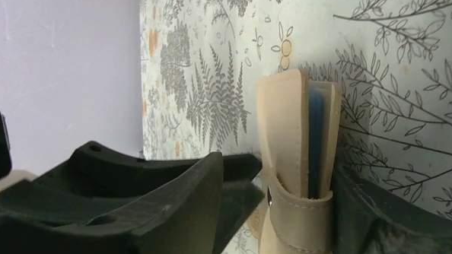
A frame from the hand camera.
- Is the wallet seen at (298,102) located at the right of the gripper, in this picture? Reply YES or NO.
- YES.
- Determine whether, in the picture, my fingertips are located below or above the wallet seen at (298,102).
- Below.
